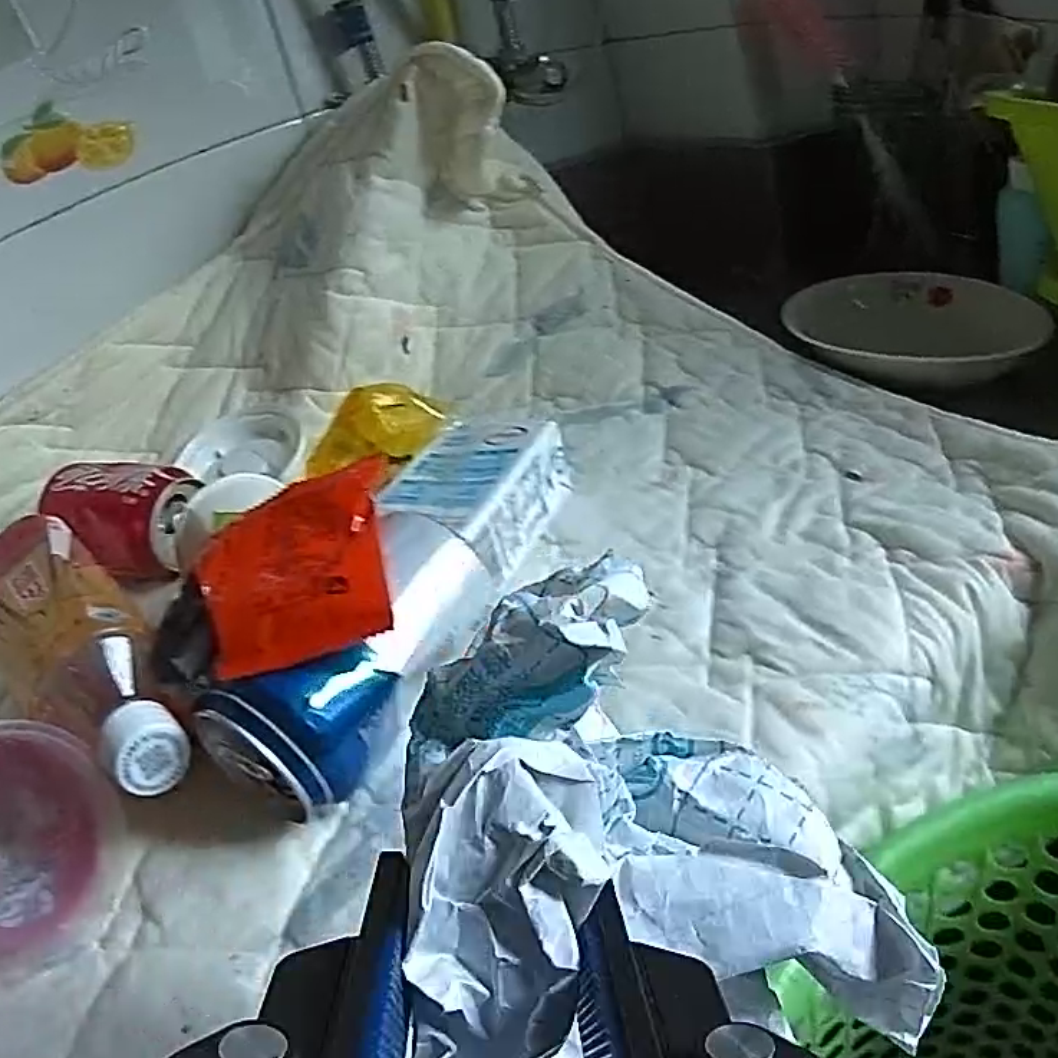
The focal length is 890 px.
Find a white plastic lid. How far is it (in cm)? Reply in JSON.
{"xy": [145, 750], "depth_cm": 28.7}
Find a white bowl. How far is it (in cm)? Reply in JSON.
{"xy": [896, 329], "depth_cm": 53.8}
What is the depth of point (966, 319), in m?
0.518
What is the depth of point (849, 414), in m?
0.444
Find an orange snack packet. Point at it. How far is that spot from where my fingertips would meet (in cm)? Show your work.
Where the fingertips would meet: at (489, 904), depth ≈ 12.9 cm
Orange snack packet: at (289, 582), depth ≈ 29.3 cm
Forward = object depth − fingertip depth = 29.3 − 12.9 = 16.4 cm
Right of the fingertips ≈ -6.6 cm
Down from the fingertips ≈ -6.3 cm
Distance = √(forward² + right² + down²) = √(16.4² + (-6.6)² + (-6.3)²) = 18.8 cm
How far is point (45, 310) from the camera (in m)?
0.543
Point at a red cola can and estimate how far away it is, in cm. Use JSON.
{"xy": [122, 510], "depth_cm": 45.9}
